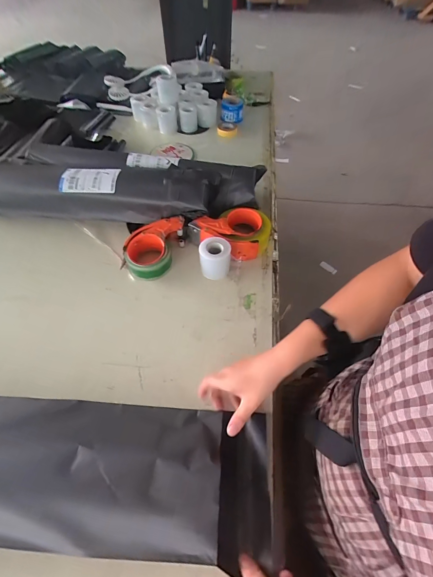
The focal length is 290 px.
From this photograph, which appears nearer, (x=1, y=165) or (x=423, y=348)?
(x=423, y=348)

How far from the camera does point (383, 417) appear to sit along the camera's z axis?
26.4 cm

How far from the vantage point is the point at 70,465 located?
382 millimetres

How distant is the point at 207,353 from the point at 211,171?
0.443m

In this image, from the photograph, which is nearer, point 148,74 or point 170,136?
point 170,136

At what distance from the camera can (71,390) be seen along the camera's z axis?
19.10 inches

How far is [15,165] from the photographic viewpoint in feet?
2.356

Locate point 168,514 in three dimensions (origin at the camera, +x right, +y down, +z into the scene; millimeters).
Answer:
(-58, 276, 353)

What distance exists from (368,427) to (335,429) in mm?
88

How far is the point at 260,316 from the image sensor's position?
576mm

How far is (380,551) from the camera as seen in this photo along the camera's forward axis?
29.4 cm

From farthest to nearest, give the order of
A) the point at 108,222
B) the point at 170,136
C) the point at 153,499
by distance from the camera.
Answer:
1. the point at 170,136
2. the point at 108,222
3. the point at 153,499

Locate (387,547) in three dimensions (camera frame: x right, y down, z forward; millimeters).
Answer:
(172, 260, 291)

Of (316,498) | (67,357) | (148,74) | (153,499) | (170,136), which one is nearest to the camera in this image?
(153,499)

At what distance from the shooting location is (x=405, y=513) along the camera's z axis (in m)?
0.224

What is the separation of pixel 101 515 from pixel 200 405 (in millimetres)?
186

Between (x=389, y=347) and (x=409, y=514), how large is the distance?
5.04 inches

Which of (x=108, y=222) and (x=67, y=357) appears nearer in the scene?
(x=67, y=357)

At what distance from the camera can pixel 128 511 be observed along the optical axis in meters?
0.352

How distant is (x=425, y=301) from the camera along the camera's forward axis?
244mm

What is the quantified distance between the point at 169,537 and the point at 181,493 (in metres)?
0.047

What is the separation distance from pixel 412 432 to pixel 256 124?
105.3 centimetres

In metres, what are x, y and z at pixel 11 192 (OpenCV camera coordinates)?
(-0.487, -0.229, 0.689)
